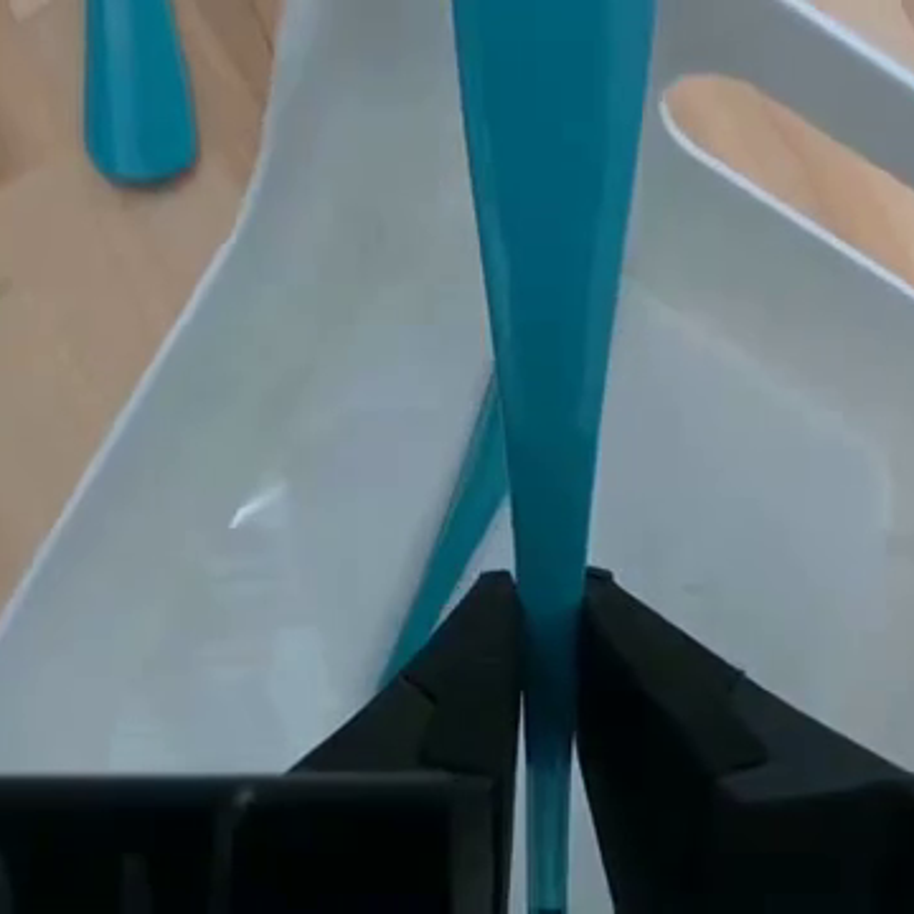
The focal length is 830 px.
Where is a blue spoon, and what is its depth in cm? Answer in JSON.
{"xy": [138, 90], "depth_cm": 15.3}
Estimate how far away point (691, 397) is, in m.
0.163
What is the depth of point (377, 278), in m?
0.157
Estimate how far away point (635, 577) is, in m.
0.162
